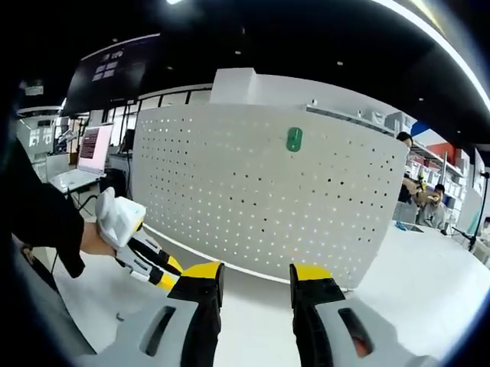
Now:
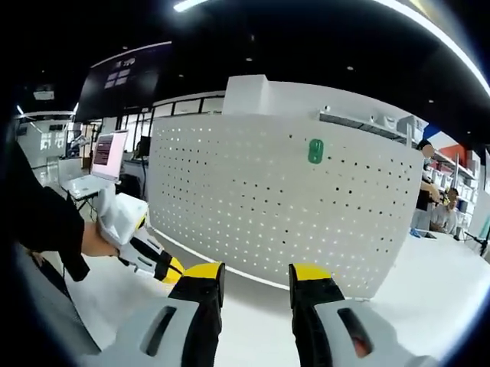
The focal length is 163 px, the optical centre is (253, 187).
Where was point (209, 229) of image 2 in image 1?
[190, 219]
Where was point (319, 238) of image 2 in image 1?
[298, 226]
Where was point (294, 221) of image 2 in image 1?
[273, 209]
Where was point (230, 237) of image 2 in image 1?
[211, 226]
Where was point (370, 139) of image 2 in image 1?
[351, 129]
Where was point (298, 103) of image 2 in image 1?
[286, 97]
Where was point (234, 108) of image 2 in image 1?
[221, 100]
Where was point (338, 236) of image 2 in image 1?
[318, 224]
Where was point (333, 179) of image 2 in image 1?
[312, 167]
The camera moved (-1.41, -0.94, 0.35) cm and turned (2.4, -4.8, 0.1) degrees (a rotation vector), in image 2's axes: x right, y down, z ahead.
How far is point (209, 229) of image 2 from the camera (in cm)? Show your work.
In image 1: (190, 219)
Lens distortion: small
Without the rotation = (190, 219) rotated by (-2.4, 4.8, -0.1) degrees = (205, 225)
Parallax in x = 205 − 209 = -4 px, too small to triangulate
Depth ≈ 37.6 cm
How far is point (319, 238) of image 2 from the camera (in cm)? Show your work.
In image 1: (298, 226)
Lens distortion: too large to triangulate
Depth ≈ 28.8 cm
